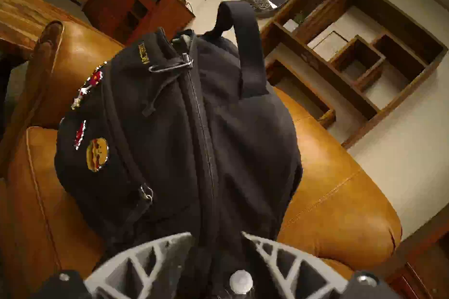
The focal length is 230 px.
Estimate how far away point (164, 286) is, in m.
0.083
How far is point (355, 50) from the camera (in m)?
1.559
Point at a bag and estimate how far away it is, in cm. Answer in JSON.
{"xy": [177, 139], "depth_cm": 17.0}
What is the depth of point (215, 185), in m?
0.174
